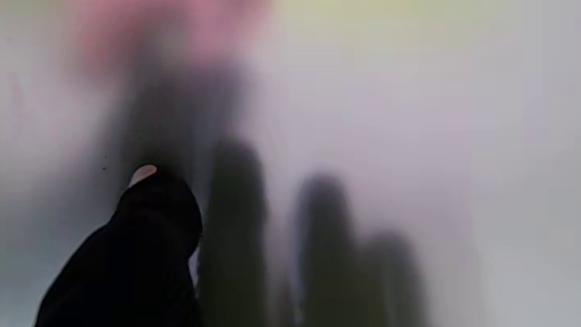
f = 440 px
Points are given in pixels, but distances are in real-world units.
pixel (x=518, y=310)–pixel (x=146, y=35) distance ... 148 millimeters
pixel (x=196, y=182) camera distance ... 137 millimeters
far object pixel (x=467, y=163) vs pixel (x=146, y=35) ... Pixel (x=467, y=163)
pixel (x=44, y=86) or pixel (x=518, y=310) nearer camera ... Pixel (x=44, y=86)
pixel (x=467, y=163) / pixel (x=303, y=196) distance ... 56 millimeters
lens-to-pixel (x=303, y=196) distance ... 141 millimeters
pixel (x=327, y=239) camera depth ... 140 millimeters
